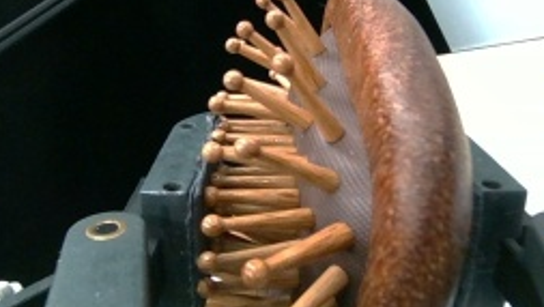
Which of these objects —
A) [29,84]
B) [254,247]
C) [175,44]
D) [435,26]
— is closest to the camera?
[254,247]

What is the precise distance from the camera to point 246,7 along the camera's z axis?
4.734 feet

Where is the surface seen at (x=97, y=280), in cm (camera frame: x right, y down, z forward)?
(-2.3, 1.7, 6.3)

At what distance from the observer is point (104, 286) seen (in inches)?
2.44

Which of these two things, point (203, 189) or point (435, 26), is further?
point (435, 26)

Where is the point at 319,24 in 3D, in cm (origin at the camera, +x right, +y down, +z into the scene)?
(15.9, -43.4, 154.3)

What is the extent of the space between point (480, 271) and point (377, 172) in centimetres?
3.1

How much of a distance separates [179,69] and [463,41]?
3.460 feet

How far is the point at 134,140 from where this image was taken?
4.304 feet

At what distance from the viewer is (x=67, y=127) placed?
1211 mm

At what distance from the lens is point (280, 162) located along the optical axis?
0.285 feet

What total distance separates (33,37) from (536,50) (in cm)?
110.1

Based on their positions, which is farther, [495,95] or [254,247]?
[495,95]

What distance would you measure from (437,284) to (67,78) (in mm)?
1274

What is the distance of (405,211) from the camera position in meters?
0.064

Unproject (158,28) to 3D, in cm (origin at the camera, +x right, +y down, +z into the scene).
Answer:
(-32.5, -35.7, 131.2)

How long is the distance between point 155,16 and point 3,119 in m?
0.481

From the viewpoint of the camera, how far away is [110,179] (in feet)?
4.237

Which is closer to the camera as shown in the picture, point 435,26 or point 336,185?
point 336,185

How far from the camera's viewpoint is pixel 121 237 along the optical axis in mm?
71

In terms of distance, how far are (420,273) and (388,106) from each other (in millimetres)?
24

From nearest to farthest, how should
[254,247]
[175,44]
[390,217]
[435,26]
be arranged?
[390,217], [254,247], [175,44], [435,26]

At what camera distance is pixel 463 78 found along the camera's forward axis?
51.0 cm
